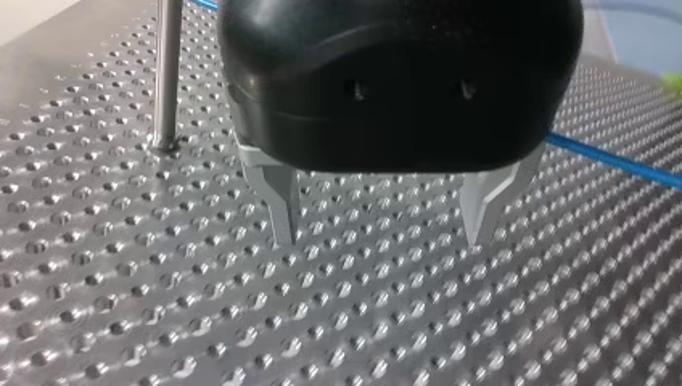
Of the two, point column 597, row 242 and point column 180, row 322, the one nearest the camera is point column 180, row 322.
Of the two, point column 129, row 163 and point column 94, row 328, the one nearest the camera is point column 94, row 328.
Of the two, point column 92, row 151 and point column 140, row 277, the one nearest the camera is point column 140, row 277.
Point column 147, row 222 has a depth from the camera of 247 mm.
A straight line from point column 180, row 322 to point column 129, row 163 would be 112 mm long.
The distance separating point column 92, row 151 and point column 140, row 277 is roughly 96 mm.
